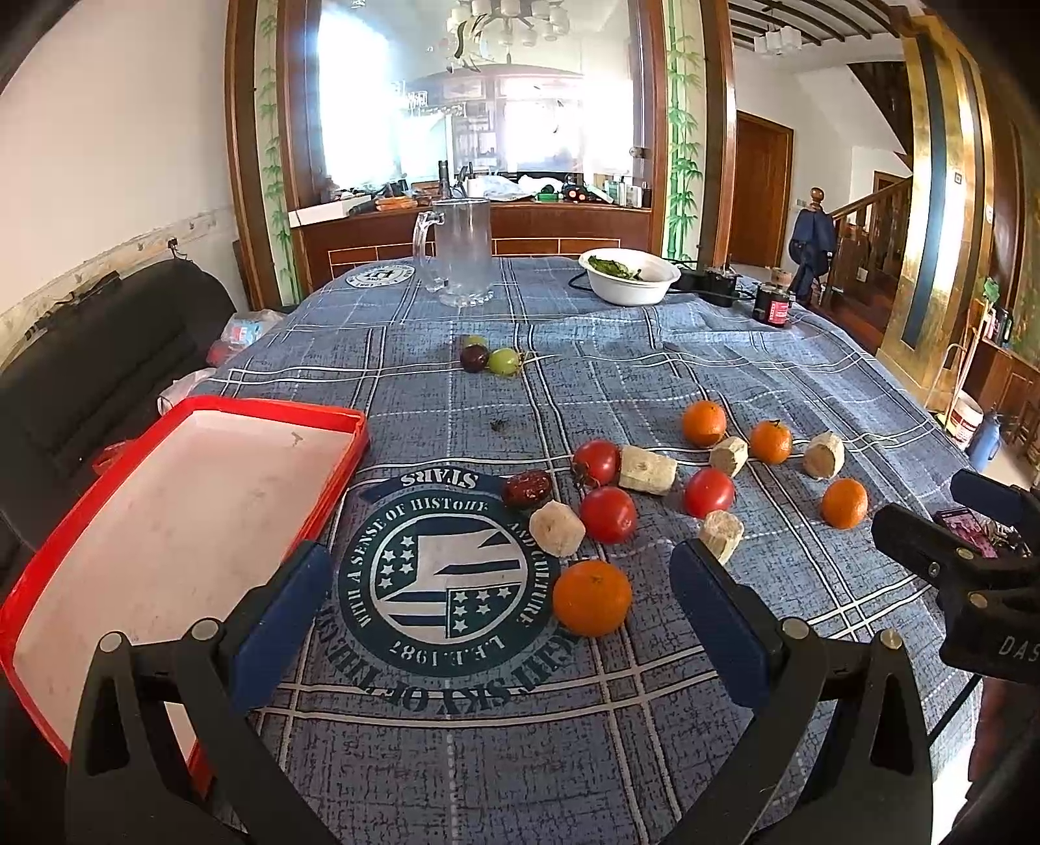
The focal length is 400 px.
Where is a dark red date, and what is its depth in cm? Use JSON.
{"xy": [525, 491], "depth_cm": 22.8}
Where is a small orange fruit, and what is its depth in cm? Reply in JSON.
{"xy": [593, 591], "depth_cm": 15.8}
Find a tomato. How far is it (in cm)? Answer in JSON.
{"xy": [608, 509], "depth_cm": 20.2}
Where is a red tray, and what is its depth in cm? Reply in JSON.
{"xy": [175, 532], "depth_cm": 19.4}
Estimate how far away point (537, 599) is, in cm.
18.5
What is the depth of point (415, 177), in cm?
122.7
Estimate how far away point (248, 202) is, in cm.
112.2
